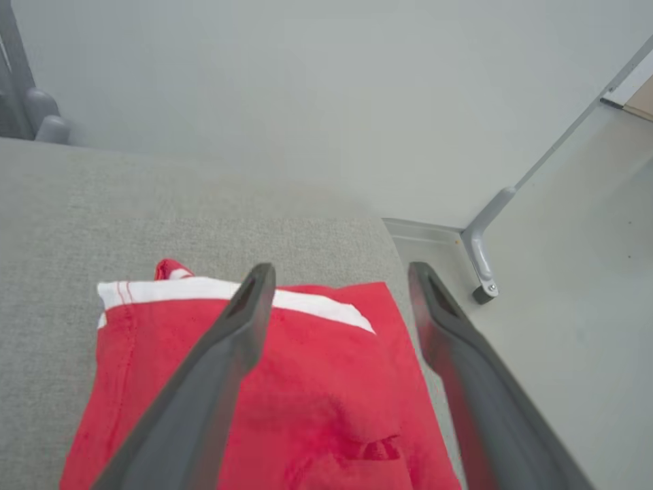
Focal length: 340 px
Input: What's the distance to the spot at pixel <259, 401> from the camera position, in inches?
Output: about 6.1 in
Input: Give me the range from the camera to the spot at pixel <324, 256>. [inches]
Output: about 12.6 in
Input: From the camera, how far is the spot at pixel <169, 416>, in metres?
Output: about 0.061 m
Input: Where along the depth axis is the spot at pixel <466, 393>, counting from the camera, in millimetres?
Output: about 69 mm
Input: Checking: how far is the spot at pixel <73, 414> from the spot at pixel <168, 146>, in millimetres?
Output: about 536 mm
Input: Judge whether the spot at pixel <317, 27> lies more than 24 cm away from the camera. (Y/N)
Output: Y
